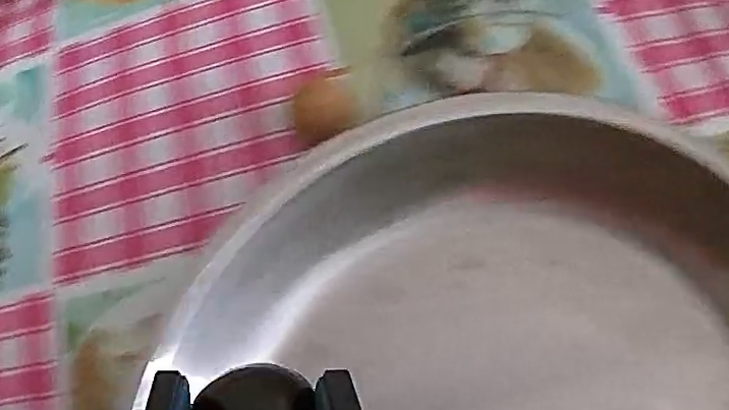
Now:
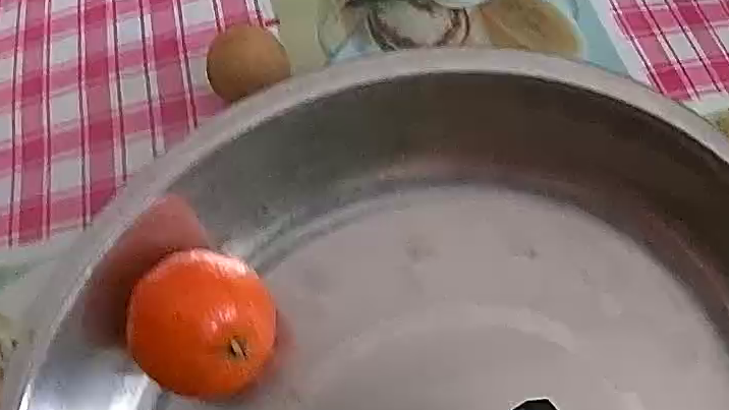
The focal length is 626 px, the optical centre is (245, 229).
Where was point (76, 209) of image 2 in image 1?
[174, 239]
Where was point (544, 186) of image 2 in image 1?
[573, 208]
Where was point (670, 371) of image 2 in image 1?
[686, 361]
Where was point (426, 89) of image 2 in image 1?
[472, 130]
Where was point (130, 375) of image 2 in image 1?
hidden
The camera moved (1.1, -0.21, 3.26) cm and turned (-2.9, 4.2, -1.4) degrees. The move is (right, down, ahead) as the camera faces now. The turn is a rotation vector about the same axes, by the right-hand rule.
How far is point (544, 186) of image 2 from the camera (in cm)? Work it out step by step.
In image 1: (573, 208)
Lens distortion: too large to triangulate
Depth ~ 16.4 cm
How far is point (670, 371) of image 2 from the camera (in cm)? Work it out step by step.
In image 1: (686, 361)
Lens distortion: too large to triangulate
Depth ~ 14.2 cm
